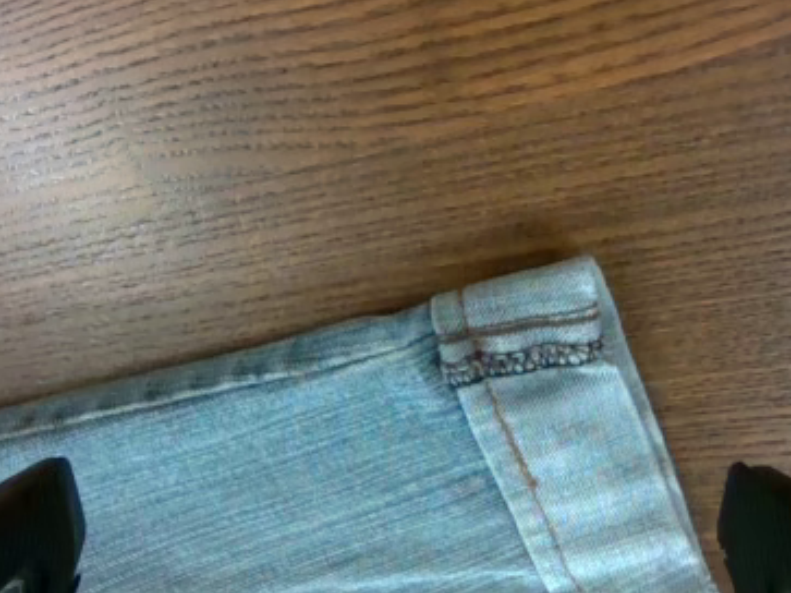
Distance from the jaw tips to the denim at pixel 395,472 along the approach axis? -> 2.2 in
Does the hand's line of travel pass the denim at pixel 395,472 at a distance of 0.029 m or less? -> no
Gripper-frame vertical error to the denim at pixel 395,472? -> down 1.9 in
